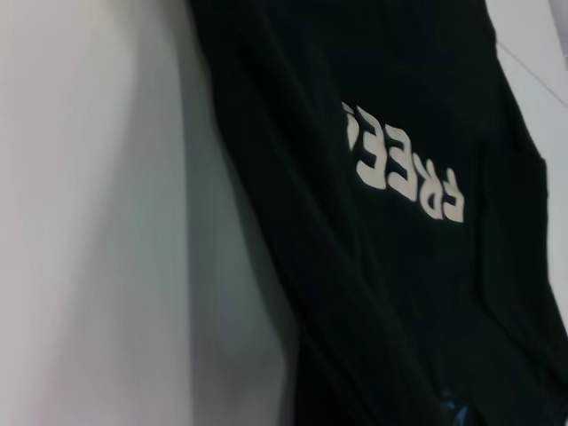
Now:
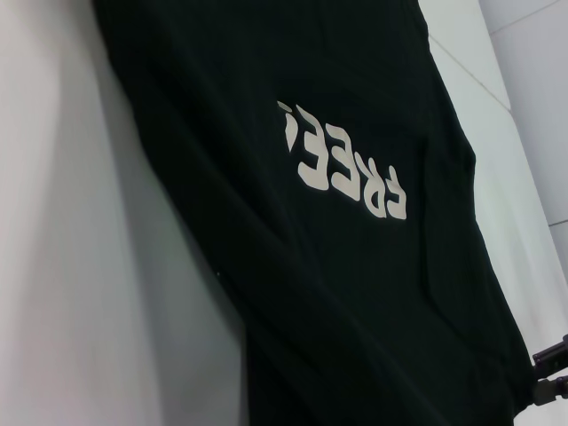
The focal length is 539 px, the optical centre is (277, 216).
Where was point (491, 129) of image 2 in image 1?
[558, 135]
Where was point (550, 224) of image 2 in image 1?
out of view
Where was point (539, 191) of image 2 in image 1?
out of view
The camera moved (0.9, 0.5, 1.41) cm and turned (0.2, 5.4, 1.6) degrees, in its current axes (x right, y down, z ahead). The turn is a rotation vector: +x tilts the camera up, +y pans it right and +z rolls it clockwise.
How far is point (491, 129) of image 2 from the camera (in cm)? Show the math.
Match in image 1: (558, 135)
Lens distortion: small
Without the rotation = (558, 135) rotated by (-0.2, -5.4, -1.6) degrees = (494, 134)
Shift in y = 134 - 129 = 5 px, too small to triangulate
Depth ≈ 76.2 cm
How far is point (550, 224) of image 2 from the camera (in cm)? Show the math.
Match in image 1: out of view, so can't triangulate
Depth ≈ 89.4 cm
